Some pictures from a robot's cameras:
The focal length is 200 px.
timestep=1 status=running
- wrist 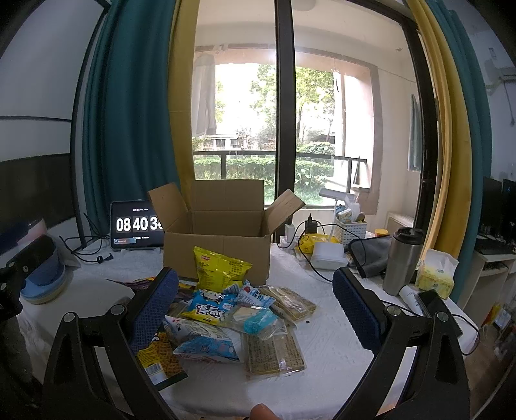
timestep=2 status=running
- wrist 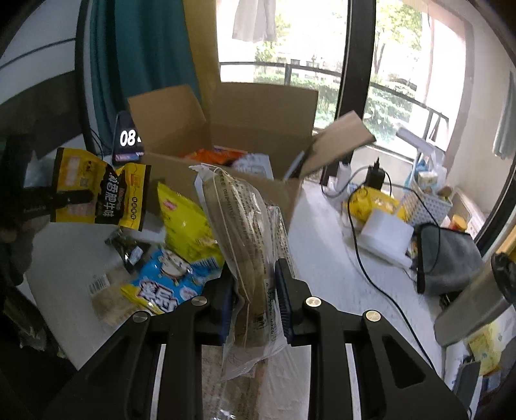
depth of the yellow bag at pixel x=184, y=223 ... 23.0 centimeters.
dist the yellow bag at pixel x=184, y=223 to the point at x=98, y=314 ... 18.0 centimeters.
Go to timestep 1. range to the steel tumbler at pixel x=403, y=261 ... 35.8 centimeters.
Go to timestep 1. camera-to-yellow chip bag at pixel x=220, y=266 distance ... 39.9 centimeters.
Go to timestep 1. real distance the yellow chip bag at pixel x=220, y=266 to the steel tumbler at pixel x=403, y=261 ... 42.0 centimeters.
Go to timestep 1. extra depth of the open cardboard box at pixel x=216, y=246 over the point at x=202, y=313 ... 13.4 centimeters.
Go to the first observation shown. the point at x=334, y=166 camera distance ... 216.2 centimeters.
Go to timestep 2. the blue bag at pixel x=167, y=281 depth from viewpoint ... 22.6 centimeters.
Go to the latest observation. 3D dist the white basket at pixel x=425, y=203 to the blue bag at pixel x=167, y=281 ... 47.1 centimeters.
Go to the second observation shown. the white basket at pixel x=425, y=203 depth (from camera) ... 29.0 centimeters.
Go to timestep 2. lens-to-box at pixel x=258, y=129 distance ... 45.4 centimeters.
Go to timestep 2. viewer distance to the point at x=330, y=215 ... 40.8 centimeters.
